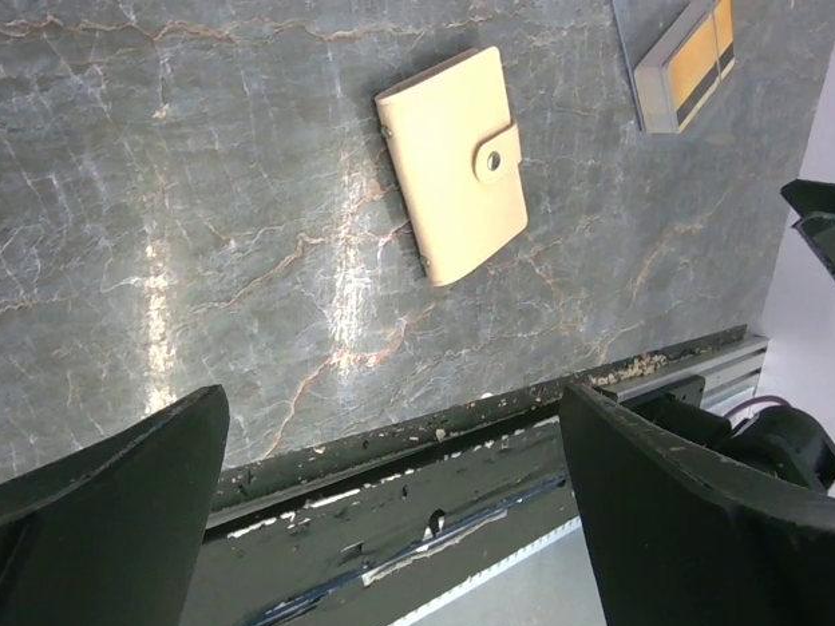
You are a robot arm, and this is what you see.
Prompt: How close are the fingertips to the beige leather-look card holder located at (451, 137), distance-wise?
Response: 180 millimeters

